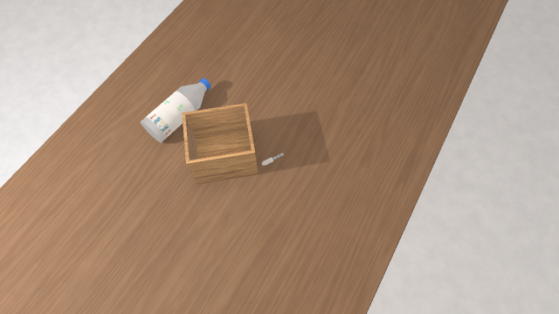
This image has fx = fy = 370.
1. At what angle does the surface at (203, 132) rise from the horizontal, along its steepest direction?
90°.
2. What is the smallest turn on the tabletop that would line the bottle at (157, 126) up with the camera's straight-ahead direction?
41°.
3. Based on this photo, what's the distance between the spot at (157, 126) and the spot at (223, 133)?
6.0 inches.
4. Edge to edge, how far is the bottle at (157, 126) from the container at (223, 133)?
1.5 inches.
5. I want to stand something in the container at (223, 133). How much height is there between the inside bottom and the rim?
4.3 inches.
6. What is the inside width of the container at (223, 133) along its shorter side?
4.4 inches.
